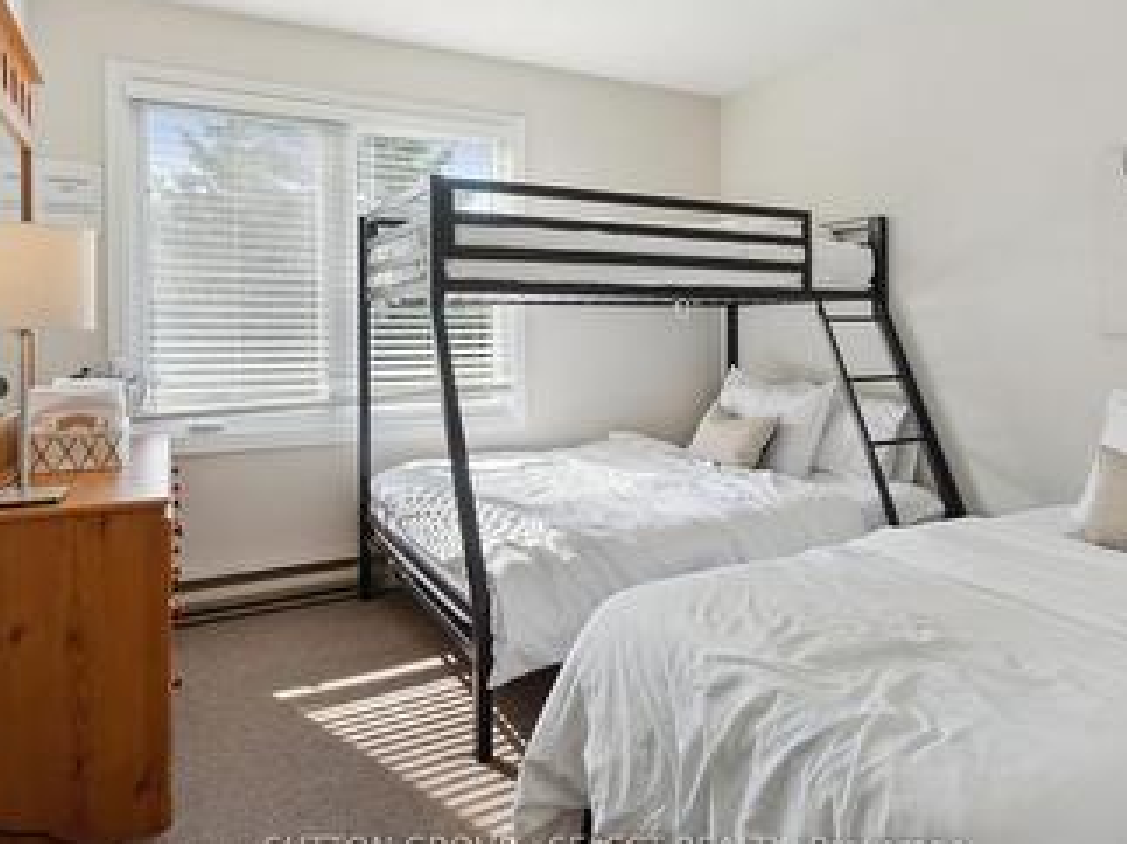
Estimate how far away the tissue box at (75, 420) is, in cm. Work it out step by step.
Endpoints: (32, 426), (131, 426)
Actual span ≈ 28.1 cm
Span in the image = 131 - 32 = 99 px
Focal length ≈ 840 px
Depth = focal length · actual span / span in the image = 840 · 28.1 / 99 = 238.4 cm
